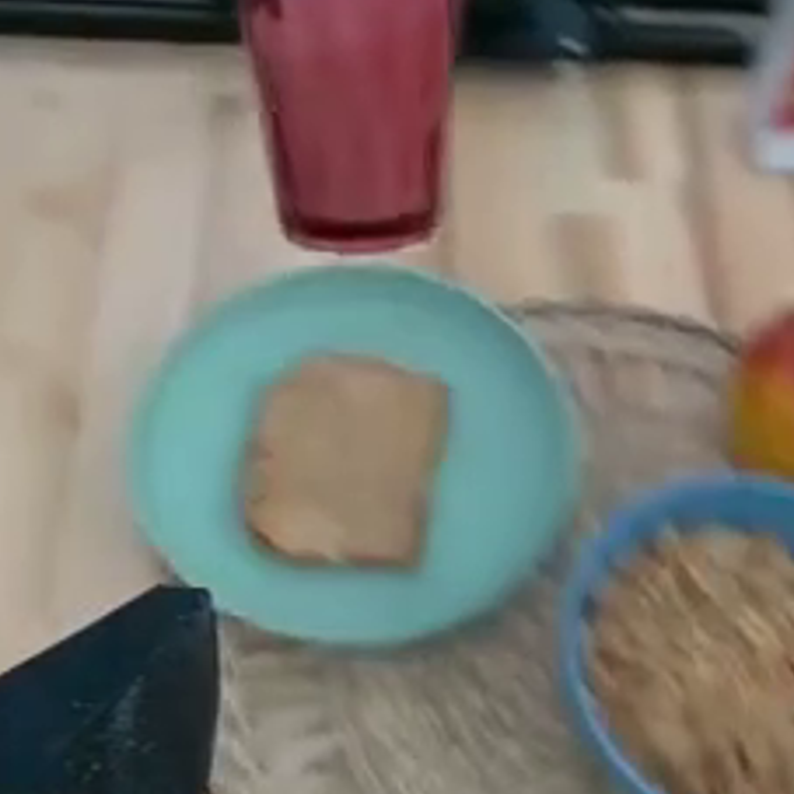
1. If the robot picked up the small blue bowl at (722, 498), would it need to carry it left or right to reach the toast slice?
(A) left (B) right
(A)
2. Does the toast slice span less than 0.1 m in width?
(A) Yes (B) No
(A)
